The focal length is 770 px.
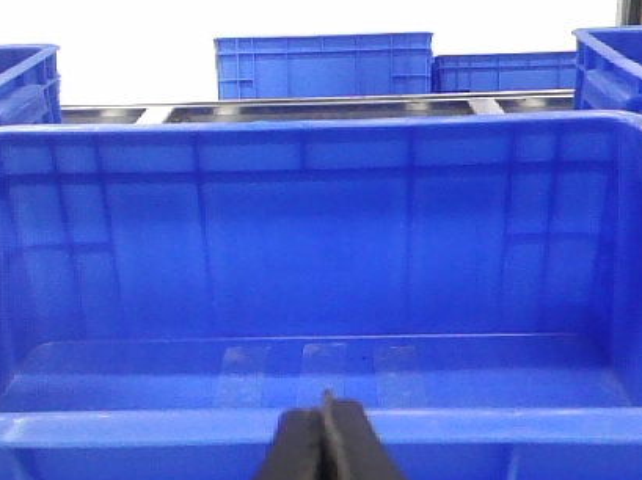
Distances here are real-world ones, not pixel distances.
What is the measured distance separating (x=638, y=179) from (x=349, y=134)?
6.94 inches

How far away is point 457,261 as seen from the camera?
1.746 ft

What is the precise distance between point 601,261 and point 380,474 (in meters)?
0.469

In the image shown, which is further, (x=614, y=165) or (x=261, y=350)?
(x=261, y=350)

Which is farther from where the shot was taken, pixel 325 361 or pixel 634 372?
pixel 325 361

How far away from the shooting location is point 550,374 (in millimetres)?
512

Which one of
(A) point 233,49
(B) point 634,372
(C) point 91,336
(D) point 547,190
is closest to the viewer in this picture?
(B) point 634,372

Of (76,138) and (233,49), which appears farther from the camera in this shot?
(233,49)

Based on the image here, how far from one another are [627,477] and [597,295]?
33.2 cm

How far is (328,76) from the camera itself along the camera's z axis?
1.552 meters

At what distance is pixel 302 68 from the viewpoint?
1.553 meters

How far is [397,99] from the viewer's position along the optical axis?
1.215 m

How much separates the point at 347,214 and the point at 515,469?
0.316 meters

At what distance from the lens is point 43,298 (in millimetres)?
543

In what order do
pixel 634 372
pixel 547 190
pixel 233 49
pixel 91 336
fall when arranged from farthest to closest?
pixel 233 49 → pixel 91 336 → pixel 547 190 → pixel 634 372

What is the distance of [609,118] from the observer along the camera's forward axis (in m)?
0.494

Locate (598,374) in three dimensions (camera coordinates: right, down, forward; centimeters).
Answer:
(18.1, 8.8, 51.0)

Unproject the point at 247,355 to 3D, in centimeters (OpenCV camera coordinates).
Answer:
(-5.2, 8.1, 53.9)

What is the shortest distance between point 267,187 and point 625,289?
23.6 cm

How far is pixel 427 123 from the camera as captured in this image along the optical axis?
1.625ft

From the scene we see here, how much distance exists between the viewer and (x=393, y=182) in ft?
1.670

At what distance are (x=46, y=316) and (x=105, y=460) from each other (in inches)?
14.02

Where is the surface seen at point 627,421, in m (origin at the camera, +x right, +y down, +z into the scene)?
(0.083, 0.049, 0.211)
